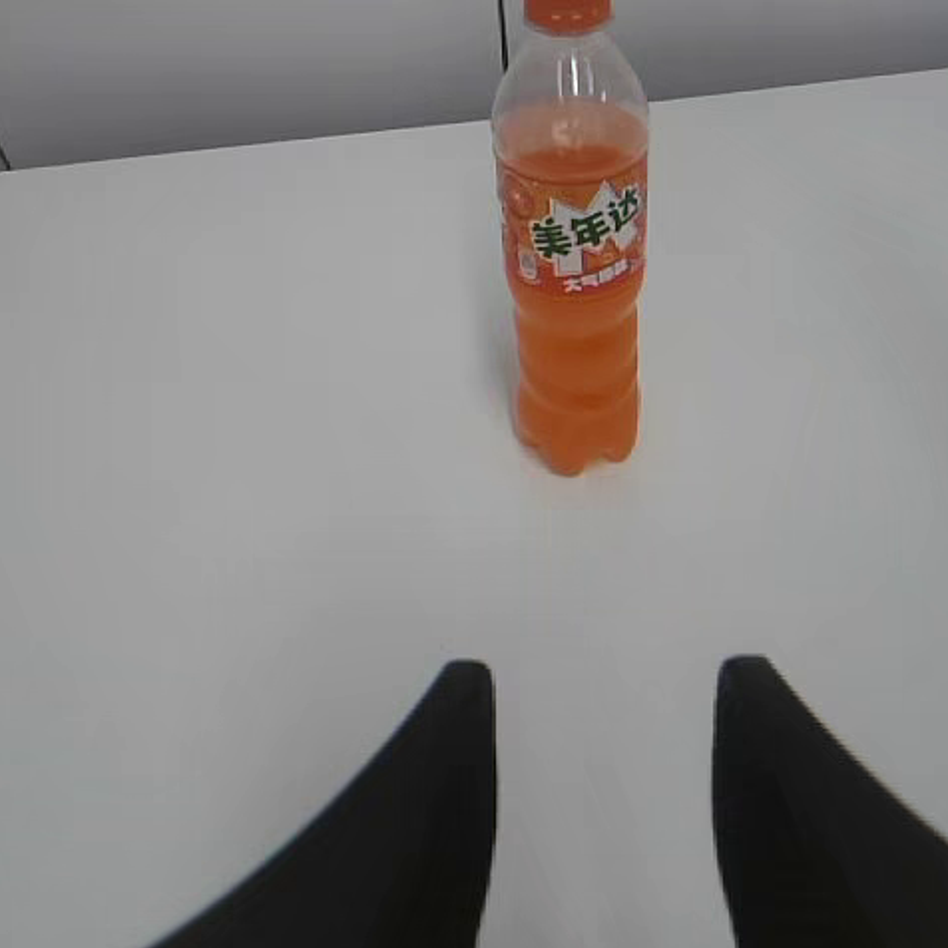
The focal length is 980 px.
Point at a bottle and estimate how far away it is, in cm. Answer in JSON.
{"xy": [572, 114], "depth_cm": 35.0}
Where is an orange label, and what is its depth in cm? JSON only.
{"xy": [572, 234], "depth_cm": 37.5}
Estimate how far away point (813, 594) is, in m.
0.42
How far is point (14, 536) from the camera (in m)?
0.45
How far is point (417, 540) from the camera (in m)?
0.44
